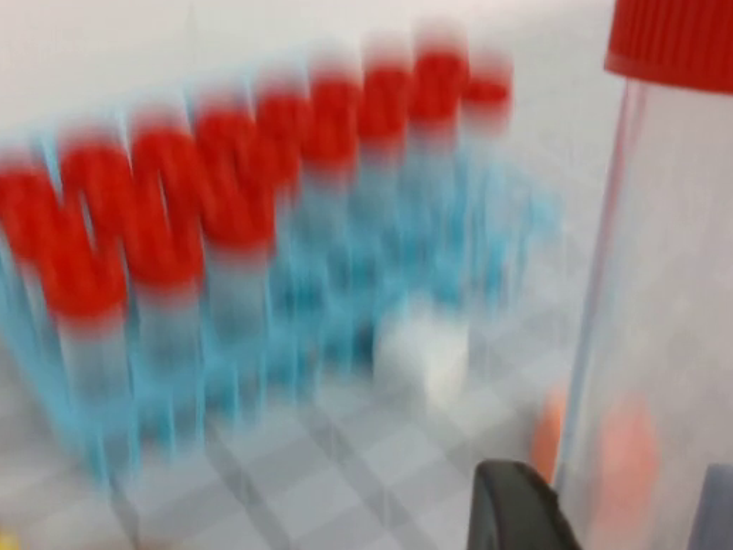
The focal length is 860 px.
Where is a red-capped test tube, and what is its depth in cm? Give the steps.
Location: (84, 284)
Edge pixels: (56, 327), (125, 317)
Span in pixels = √((125 - 56)² + (327 - 317)²) = 70 px
True span ≈ 2.6 cm
Distance from the camera = focal length · true span / span in pixels = 860 · 2.6 / 70 = 31.9 cm
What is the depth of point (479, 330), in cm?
48.5
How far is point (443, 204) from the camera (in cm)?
48.0
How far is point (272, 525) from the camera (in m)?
0.38
